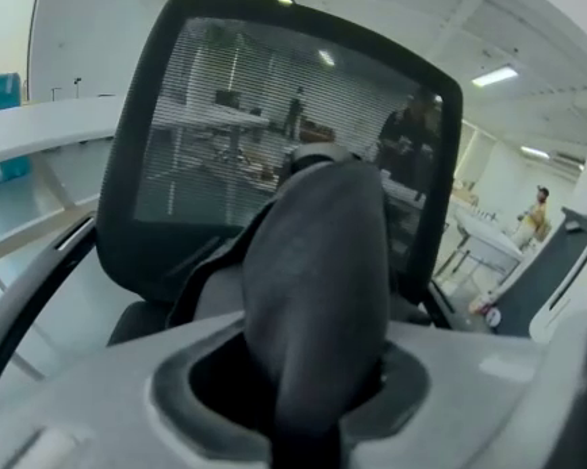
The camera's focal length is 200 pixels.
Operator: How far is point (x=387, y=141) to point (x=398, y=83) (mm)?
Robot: 95 mm
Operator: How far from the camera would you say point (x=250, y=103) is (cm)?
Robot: 22.0 cm
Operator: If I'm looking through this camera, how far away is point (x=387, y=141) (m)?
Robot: 0.255 m
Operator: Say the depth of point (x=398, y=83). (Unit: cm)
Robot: 23.5 cm
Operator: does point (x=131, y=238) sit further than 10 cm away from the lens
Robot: yes
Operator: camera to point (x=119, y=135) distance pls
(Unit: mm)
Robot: 186 mm
